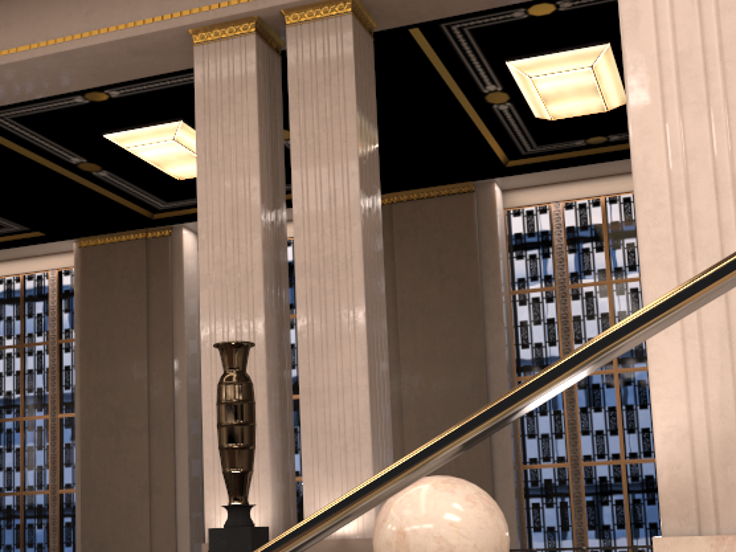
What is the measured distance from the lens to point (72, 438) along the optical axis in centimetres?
2011

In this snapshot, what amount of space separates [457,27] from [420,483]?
9.36m

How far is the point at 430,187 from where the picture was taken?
18.2m

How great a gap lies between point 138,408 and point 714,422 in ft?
53.1

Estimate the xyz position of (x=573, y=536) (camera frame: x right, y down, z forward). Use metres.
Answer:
(3.02, 3.84, 17.21)

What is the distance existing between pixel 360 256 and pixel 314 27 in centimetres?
241

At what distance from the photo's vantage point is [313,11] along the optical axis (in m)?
11.8

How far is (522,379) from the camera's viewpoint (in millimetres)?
17889

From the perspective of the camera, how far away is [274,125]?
12229mm

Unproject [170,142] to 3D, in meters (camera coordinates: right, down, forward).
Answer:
(-2.61, -1.76, 15.37)

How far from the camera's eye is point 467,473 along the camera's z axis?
56.5ft

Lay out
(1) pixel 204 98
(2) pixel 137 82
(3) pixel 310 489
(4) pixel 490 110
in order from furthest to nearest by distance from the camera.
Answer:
(4) pixel 490 110 > (2) pixel 137 82 > (1) pixel 204 98 > (3) pixel 310 489

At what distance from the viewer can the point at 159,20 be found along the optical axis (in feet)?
39.9

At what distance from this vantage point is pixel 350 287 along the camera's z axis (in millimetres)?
11131

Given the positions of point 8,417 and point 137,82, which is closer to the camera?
point 137,82

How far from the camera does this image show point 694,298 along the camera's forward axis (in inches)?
125

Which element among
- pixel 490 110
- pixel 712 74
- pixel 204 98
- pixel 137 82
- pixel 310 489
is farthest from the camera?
pixel 490 110

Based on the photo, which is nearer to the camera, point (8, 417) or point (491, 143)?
point (491, 143)

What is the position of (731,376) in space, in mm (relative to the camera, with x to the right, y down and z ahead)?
(1139, 320, 3757)

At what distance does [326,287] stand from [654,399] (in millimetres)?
7523

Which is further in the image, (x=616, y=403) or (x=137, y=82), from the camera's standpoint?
(x=616, y=403)

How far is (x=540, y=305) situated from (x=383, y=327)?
6951mm

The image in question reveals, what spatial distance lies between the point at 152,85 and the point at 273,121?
2468 millimetres
